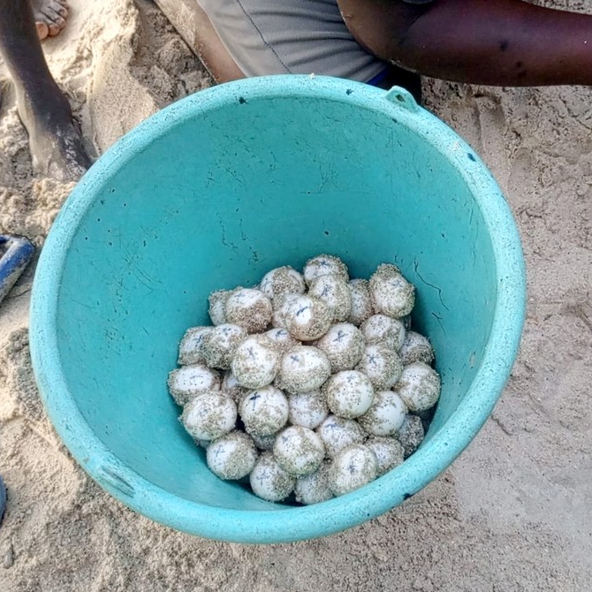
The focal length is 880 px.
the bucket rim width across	13.6 inches.
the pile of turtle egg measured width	8.4 inches.
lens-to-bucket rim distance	22.8 inches.
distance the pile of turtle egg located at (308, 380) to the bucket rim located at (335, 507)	6.0 inches.
